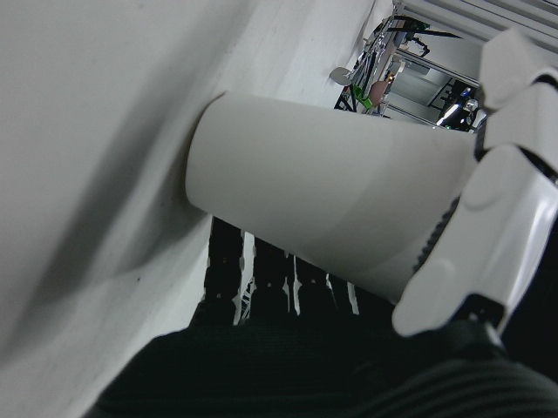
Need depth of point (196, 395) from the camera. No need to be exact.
It's about 7 cm away.

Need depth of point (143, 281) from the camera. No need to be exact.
It's about 18 cm away.

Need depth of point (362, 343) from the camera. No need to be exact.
It's about 9 cm away.

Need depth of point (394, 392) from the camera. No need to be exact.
It's about 7 cm away.

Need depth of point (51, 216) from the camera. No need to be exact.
It's about 10 cm away.

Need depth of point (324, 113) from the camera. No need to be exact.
It's about 14 cm away.

